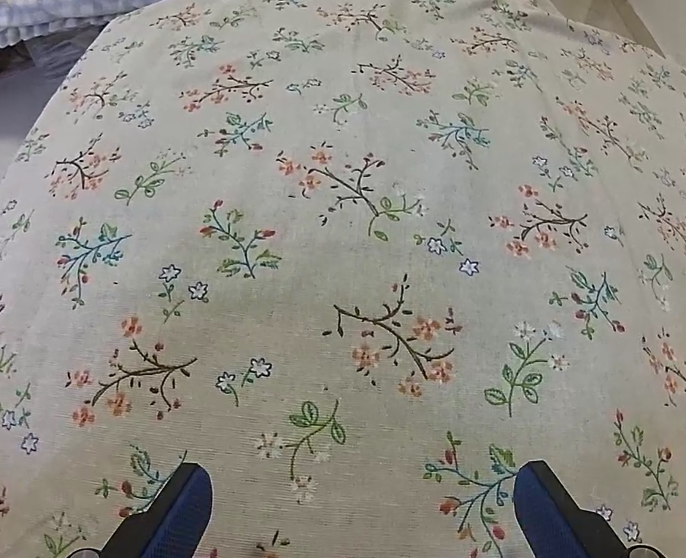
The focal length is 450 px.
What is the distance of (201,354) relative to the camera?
175mm

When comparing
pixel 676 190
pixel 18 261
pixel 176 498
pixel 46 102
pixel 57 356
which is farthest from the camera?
pixel 46 102

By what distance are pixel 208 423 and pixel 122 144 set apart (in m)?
0.184

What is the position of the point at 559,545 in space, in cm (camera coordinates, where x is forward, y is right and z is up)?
(7.9, 4.9, -5.8)

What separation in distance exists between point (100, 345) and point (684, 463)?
0.274 m

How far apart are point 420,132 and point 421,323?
12.7 centimetres

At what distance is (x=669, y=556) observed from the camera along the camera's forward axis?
12.8 cm

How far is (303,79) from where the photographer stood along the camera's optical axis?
281 mm

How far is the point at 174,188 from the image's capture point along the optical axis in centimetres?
22.5

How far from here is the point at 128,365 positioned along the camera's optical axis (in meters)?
0.171

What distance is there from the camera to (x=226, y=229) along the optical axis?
209mm

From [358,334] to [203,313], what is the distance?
66 mm

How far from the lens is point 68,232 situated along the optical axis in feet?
0.688

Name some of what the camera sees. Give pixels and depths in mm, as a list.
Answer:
- bare flowered tablecloth (398, 273): 198 mm

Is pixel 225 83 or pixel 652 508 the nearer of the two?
pixel 652 508

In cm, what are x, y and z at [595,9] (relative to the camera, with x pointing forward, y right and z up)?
(140.6, 99.8, 116.9)

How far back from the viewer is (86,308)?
7.27 inches

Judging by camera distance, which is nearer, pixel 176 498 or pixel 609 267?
pixel 176 498
